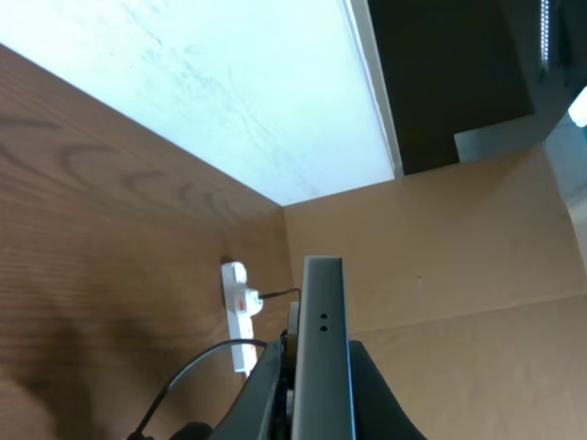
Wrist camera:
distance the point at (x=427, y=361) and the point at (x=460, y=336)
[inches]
4.2in
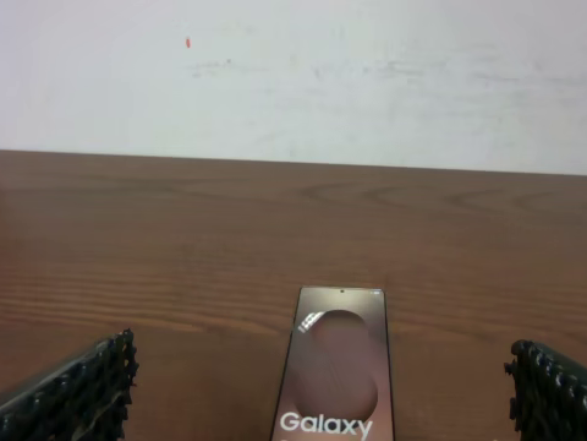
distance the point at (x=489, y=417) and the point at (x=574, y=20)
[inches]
20.5in
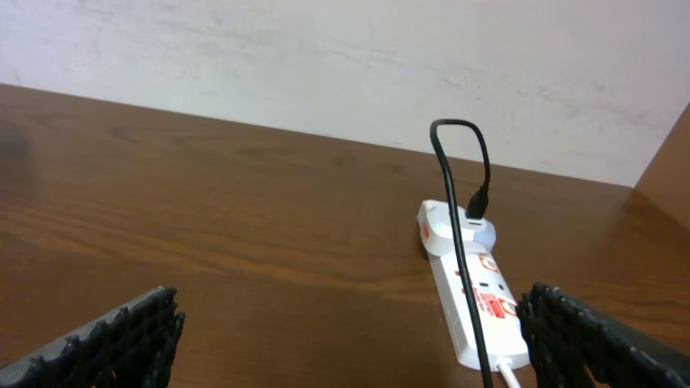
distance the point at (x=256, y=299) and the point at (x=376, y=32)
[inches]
16.7in
